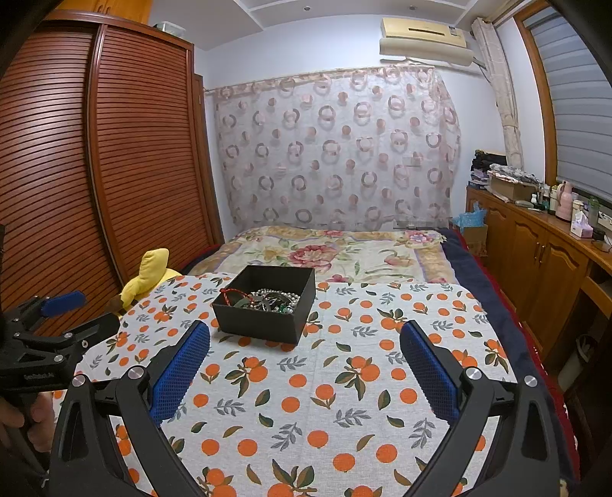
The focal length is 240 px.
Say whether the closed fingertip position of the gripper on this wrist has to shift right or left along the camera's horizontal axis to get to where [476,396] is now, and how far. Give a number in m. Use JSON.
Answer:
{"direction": "right", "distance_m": 0.053}

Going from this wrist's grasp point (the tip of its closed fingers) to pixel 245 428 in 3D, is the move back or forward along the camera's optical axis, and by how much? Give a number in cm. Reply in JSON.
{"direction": "forward", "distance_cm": 6.9}

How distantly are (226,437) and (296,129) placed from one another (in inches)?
86.02

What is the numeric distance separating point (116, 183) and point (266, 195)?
1.59 metres

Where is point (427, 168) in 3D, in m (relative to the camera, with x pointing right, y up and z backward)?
(1.082, 0.792, -1.769)

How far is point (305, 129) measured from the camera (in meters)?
1.89

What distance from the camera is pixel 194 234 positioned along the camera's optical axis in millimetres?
1268

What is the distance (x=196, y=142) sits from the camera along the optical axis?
1189mm

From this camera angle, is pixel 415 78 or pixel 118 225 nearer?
pixel 118 225

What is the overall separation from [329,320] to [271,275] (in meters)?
0.14

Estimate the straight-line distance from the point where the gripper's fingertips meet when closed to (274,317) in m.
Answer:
0.18

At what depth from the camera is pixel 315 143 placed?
6.324ft

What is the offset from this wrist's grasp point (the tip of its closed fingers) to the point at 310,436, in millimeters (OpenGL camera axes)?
(5, -143, -60)

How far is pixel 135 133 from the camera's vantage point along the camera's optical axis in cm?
74.5

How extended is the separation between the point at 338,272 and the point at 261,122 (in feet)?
5.50

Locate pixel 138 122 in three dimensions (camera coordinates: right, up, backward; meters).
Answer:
(-0.761, 0.622, -0.743)

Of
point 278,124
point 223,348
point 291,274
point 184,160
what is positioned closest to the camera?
point 223,348

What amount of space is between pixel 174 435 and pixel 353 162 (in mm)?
2121

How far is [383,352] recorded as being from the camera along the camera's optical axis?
283mm

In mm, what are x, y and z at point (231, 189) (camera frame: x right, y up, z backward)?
(-741, 704, -2250)

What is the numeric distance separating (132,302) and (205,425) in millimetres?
571

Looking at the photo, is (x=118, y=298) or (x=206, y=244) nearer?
(x=118, y=298)

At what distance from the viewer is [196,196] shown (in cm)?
126.4

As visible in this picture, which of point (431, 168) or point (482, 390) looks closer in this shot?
point (482, 390)

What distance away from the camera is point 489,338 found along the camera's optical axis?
0.837 feet

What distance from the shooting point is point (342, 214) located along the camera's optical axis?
2.15m

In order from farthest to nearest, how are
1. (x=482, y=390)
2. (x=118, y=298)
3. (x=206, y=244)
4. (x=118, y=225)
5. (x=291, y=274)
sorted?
(x=206, y=244), (x=118, y=225), (x=118, y=298), (x=291, y=274), (x=482, y=390)
